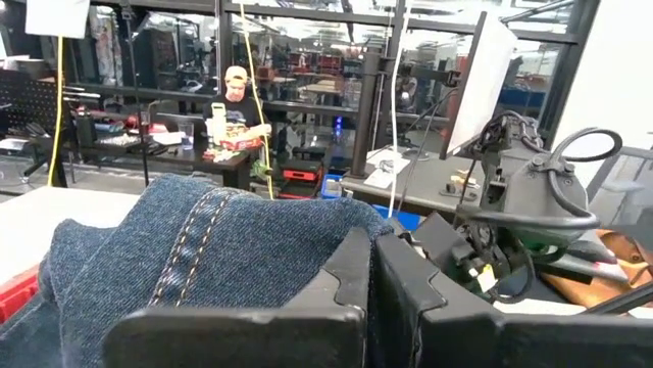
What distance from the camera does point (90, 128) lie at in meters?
1.806

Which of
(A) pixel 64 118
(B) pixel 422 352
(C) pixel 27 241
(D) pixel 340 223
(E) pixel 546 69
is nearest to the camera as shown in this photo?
(B) pixel 422 352

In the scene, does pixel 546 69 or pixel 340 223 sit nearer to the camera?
pixel 340 223

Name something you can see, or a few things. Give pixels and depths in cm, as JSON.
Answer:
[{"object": "dark blue denim", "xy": [307, 240], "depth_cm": 11.1}]

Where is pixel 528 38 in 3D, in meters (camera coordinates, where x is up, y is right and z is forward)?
(1.238, 1.655, 2.724)

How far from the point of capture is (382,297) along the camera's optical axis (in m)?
0.086

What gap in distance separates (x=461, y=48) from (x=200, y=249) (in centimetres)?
322.1

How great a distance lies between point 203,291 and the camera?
110 mm

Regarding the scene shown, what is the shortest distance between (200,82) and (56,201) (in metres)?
2.294

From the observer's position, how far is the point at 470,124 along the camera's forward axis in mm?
990

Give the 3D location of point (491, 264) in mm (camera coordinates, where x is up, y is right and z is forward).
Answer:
(-82, 173, 352)

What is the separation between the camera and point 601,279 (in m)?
0.813

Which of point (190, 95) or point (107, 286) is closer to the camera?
point (107, 286)

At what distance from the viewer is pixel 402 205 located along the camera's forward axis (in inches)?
37.06

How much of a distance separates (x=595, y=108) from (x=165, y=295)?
126.18 inches

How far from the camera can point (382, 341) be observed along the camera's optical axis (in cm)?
8.3

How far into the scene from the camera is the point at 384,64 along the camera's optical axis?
93.0 cm

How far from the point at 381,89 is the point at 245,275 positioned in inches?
35.68
